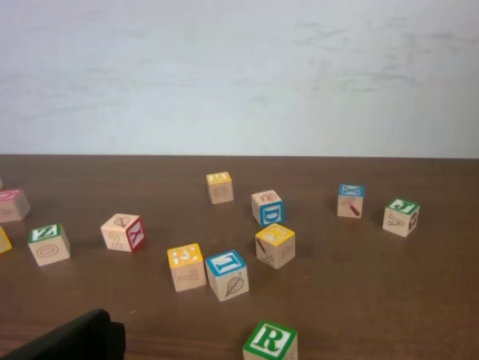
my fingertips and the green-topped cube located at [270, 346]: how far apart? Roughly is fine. roughly 0.17 m
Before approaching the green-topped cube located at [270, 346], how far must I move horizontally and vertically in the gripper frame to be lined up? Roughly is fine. 0.02 m to the left, then 0.13 m down
